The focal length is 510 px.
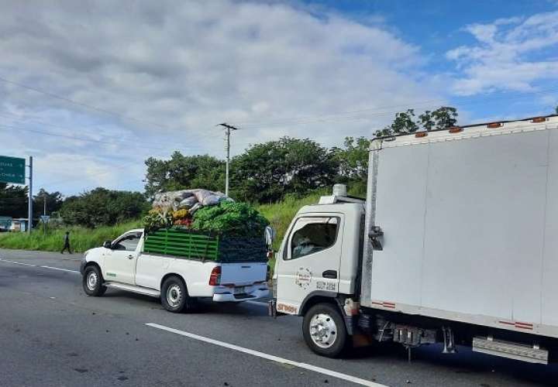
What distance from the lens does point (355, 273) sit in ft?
21.9

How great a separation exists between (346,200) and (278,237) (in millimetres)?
17146

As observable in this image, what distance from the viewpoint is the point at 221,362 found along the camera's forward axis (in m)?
6.56

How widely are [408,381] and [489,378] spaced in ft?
3.42

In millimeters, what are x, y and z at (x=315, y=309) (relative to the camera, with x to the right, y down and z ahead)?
(499, 1615, 7059)

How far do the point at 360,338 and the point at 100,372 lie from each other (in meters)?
3.23

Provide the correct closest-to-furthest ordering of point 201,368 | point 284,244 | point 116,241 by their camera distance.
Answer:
point 201,368 < point 284,244 < point 116,241

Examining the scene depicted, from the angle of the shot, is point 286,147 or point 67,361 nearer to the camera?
point 67,361

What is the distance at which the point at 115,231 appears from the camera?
34.4m

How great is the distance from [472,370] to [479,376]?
0.90 feet

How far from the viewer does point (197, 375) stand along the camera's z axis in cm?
599

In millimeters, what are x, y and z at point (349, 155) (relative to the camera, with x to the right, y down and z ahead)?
(5616, -3038, 40375)

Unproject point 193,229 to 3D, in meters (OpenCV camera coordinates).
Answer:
(-1.75, 0.74, 10.41)

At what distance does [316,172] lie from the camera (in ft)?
155

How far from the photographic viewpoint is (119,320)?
30.5ft

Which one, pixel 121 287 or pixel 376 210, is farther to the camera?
pixel 121 287

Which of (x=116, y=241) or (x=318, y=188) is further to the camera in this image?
(x=318, y=188)

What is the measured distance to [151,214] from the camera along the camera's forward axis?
449 inches

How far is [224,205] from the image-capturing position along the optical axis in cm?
1080

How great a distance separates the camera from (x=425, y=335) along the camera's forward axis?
608 cm

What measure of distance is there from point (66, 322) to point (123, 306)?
1.94 m

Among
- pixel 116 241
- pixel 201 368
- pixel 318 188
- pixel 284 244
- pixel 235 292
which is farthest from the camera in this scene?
pixel 318 188

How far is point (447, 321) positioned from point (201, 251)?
5595 millimetres
